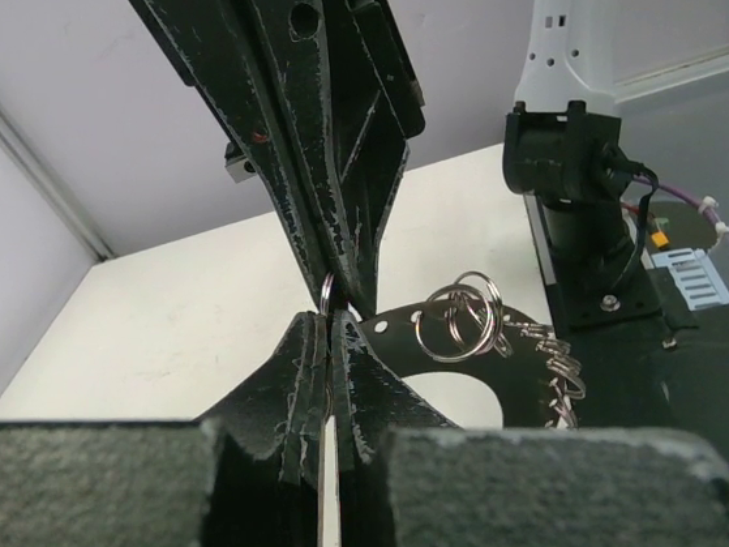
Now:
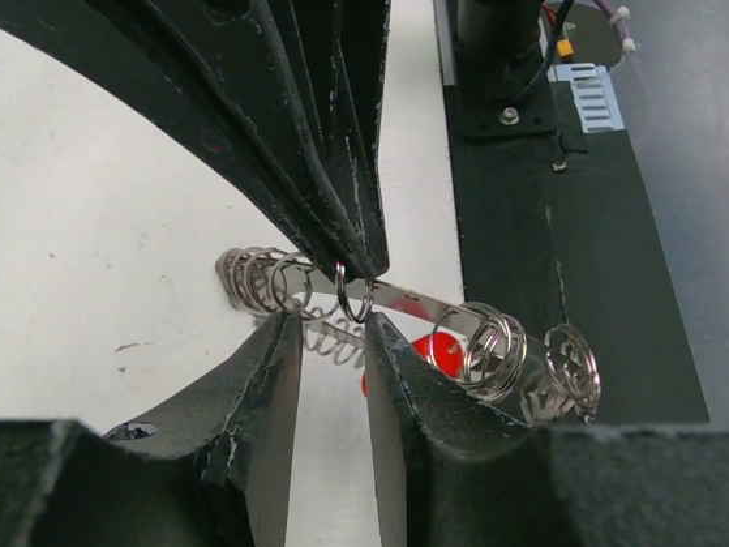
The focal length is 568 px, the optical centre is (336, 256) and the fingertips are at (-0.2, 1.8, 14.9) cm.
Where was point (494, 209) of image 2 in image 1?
[607, 390]
